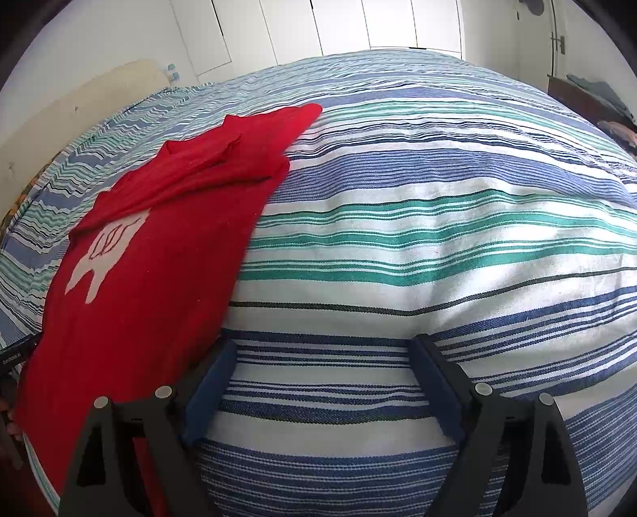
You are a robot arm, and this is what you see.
Length of the straight line joining the sweater at (156, 254) and the surface at (450, 252)? Reply in plain English.
=> I get 17.8cm.
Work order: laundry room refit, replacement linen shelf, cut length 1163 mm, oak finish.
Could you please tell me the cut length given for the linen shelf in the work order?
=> 1163 mm
Which lies at the greater depth: the sweater at (156, 254) or the surface at (163, 153)? Reply in plain English.
=> The surface at (163, 153) is further away.
Estimate the real-world distance between the surface at (213, 353) and the surface at (242, 319). Reply in plain English.
=> Estimated: 2.3cm.
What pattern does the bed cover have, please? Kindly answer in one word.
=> Striped
Estimate the real-world distance between the surface at (140, 335) and the surface at (163, 153). Reply in plain English.
=> My estimate is 36.2cm.
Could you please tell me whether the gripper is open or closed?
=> The gripper is open.
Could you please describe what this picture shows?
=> A robot gripper is positioned over a bed with a striped cover, where a red garment with a pale animal-shaped print is lying, with white cupboard doors in the background.
